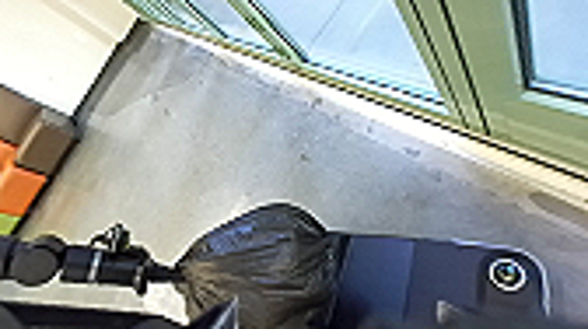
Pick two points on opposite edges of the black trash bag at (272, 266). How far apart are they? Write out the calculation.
Real size: about 30.7 cm
Endpoints: (180, 266), (337, 266)
Size in the image = 337 - 180 = 157 px
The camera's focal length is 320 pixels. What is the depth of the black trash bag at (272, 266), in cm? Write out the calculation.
Distance = focal length * real size / size in the image = 320 * 30.7 / 157 = 62.6 cm
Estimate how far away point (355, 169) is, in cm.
114.2
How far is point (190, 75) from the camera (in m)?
2.335
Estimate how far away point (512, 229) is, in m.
0.810
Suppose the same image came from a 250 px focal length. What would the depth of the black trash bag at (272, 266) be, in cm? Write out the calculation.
Distance = focal length * real size / size in the image = 250 * 30.7 / 157 = 48.9 cm
